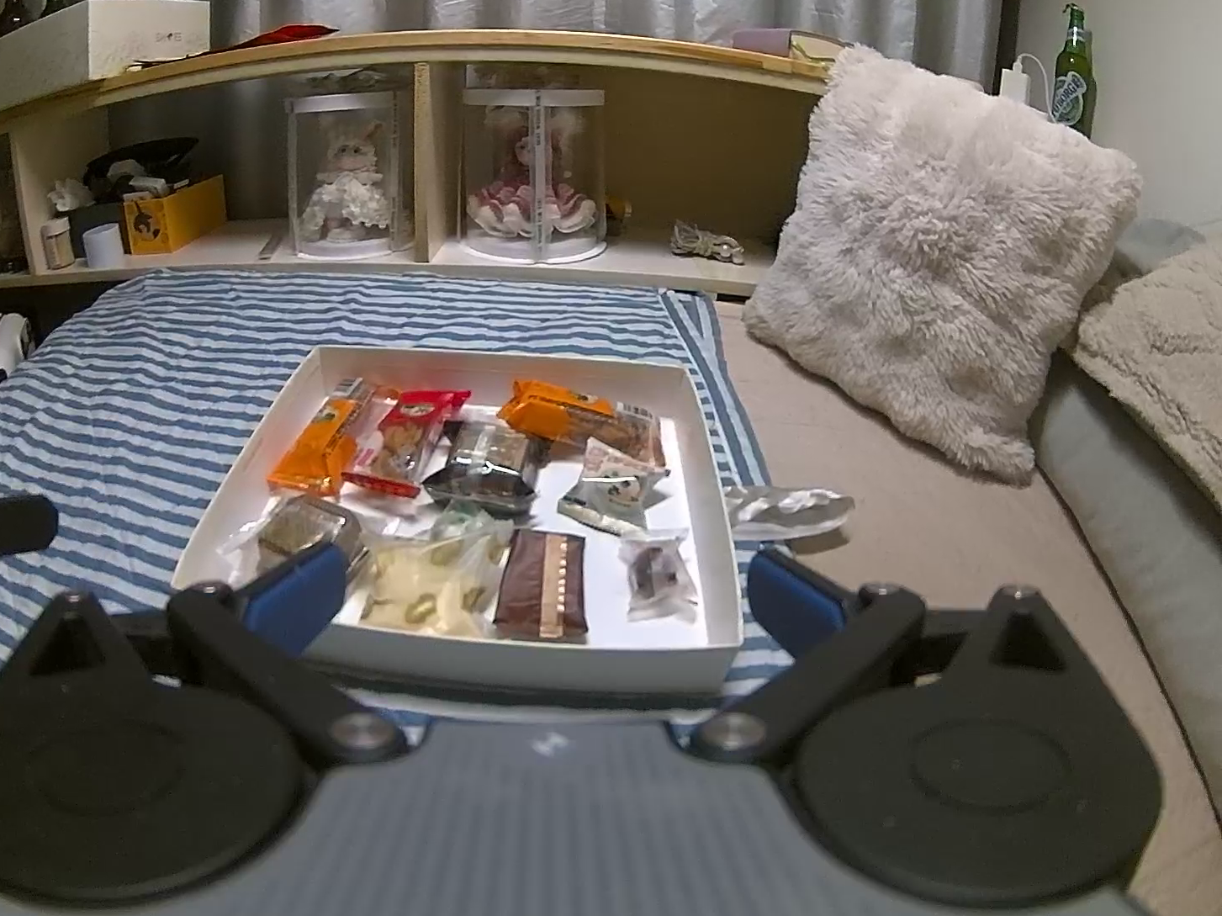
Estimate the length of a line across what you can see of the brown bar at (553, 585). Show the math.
Real size ≈ 5.0 cm
Endpoints: (501, 582), (584, 587)
Size in pixels = √((584 − 501)² + (587 − 582)²) = 83 px
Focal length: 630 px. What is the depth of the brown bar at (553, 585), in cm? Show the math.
Depth = focal length × real size / size in pixels = 630 × 5.0 / 83 = 38.0 cm
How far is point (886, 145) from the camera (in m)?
0.506
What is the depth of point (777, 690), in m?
0.063
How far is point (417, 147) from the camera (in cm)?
67.0
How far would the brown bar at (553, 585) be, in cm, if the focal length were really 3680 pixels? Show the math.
Depth = focal length × real size / size in pixels = 3680 × 5.0 / 83 = 221.7 cm
